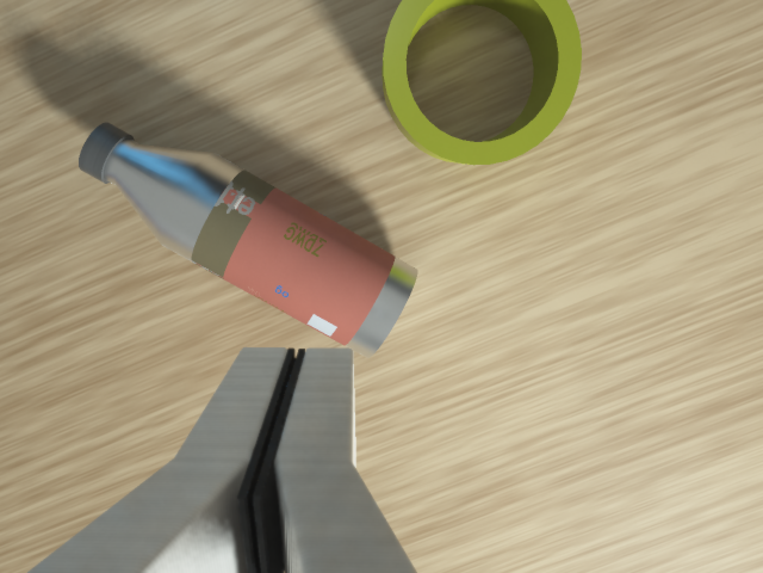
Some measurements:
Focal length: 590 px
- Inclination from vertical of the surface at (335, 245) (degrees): 42°
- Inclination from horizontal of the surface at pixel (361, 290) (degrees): 18°
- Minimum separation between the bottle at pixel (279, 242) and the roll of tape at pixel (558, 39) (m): 0.059 m
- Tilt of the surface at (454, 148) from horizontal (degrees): 0°
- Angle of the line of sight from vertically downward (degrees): 13°
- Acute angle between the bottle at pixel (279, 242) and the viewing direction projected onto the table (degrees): 58°
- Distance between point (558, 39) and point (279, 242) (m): 0.172 m
